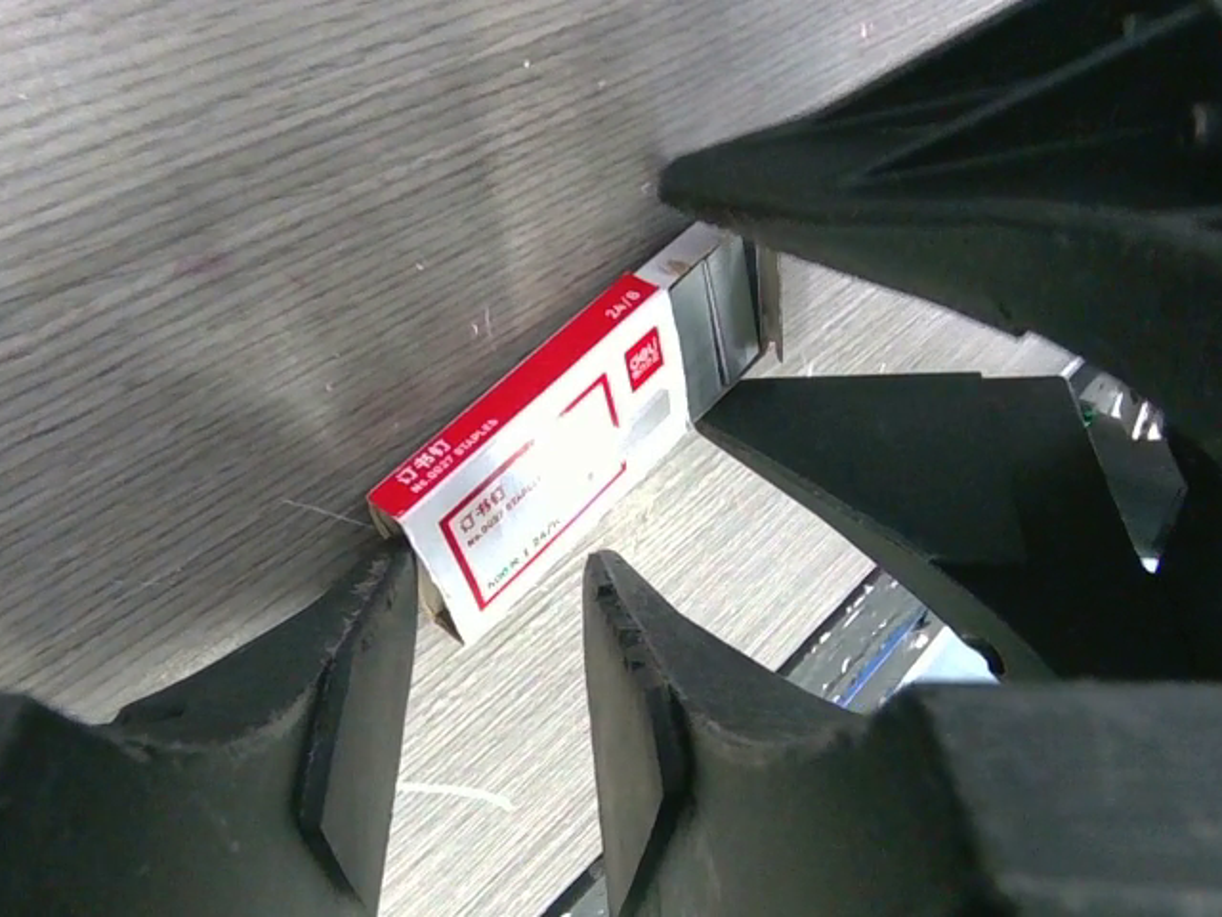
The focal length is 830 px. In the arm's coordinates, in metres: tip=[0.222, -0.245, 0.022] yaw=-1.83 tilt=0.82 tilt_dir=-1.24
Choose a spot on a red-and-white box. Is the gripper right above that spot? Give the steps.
Red-and-white box: at (501, 491)
Where the gripper would land: (489, 562)
Error right in the image ≈ 0.002 m
Error up in the image ≈ 0.015 m
Image right, in the arm's axes = (cos(yaw), sin(yaw)) = (cos(-1.83), sin(-1.83)) = (-0.256, -0.967)
Image up, in the arm's axes = (-sin(yaw), cos(yaw)) = (0.967, -0.256)
Move = error right * image right + error up * image up = 0.002 * (-0.256, -0.967) + 0.015 * (0.967, -0.256) = (0.014, -0.006) m
Goal = tip + move = (0.222, -0.245) + (0.014, -0.006) = (0.236, -0.251) m
Distance to move = sqrt(0.014^2 + (-0.006)^2) = 0.015 m
Lined up (within 0.02 m)? 0.015 < 0.02, so yes
